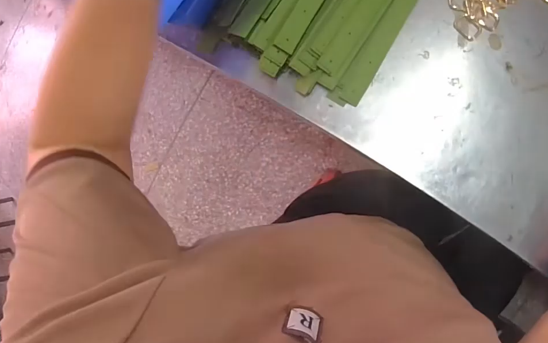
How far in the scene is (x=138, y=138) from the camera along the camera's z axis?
136.6cm

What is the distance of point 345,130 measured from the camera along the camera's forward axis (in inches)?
16.06

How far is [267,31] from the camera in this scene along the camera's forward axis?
0.383m

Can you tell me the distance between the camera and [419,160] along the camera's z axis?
38.8 cm

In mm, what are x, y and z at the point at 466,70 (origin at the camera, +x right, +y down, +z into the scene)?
(232, -126, 373)

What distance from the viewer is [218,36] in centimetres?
43.5

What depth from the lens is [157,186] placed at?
133.1cm

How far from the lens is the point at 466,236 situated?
497mm

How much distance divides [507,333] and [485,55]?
951 mm

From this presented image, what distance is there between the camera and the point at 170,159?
130.6 cm

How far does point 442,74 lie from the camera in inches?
14.96

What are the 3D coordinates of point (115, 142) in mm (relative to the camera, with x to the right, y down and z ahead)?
(-145, -27, 300)

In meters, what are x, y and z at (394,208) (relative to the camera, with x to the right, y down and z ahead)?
(0.191, 0.059, 0.535)
